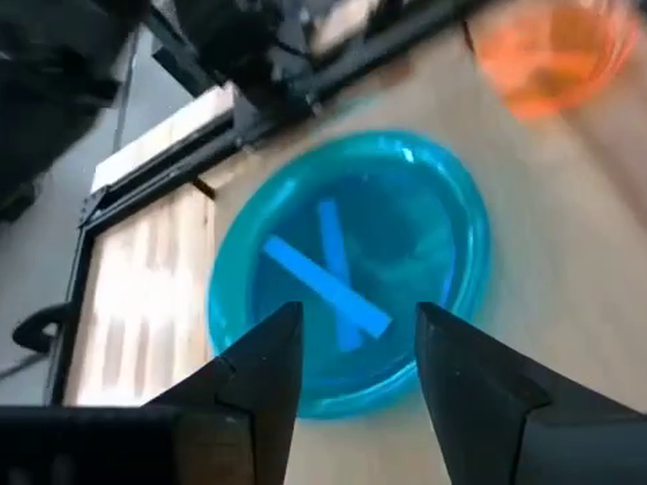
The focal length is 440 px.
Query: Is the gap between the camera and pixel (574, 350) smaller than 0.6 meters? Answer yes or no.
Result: Yes.
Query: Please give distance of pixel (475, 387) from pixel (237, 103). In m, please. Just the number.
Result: 0.598
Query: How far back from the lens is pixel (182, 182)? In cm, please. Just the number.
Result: 63.3
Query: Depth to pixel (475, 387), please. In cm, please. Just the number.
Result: 7.2
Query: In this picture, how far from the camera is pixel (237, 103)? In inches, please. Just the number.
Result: 24.0
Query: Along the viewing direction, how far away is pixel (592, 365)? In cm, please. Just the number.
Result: 28.4
